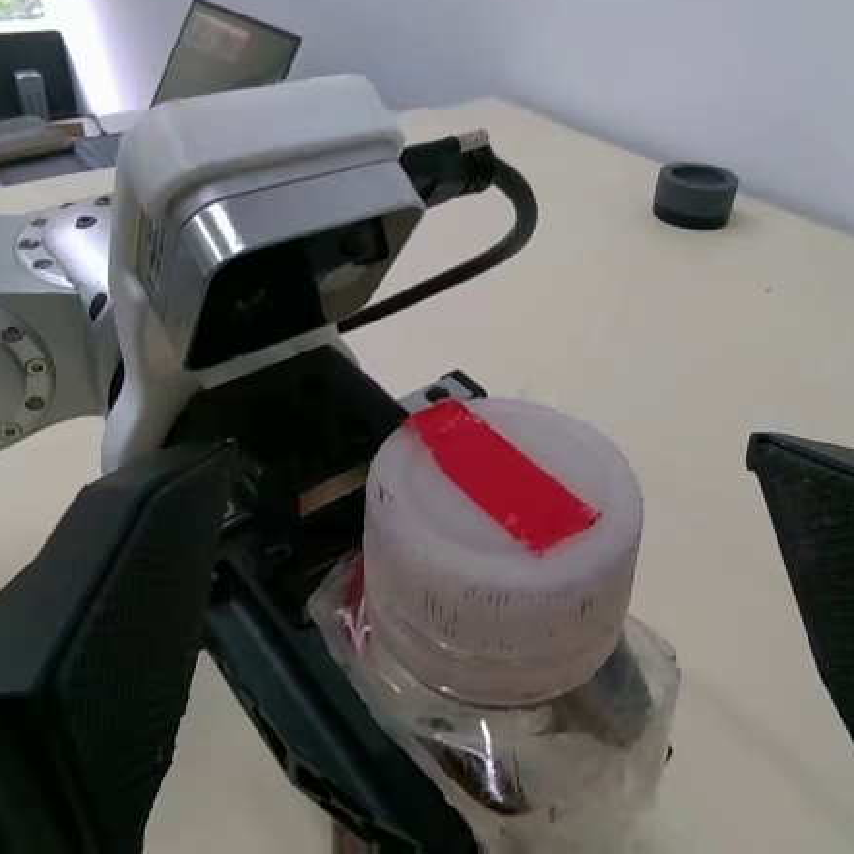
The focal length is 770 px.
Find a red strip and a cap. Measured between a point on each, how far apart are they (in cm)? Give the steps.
Red strip: pixel (498, 477), depth: about 11.7 cm
Cap: pixel (494, 620), depth: about 10.6 cm
Offset across the image: about 1.9 cm
Depth offset = 11.7 - 10.6 = 1.1 cm
Distance = sqrt(offset across the image^2 + depth offset^2) = sqrt(1.9^2 + 1.1^2) = 2.2 cm
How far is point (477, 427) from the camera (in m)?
0.128
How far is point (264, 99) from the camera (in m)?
0.127
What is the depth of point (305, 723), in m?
0.126
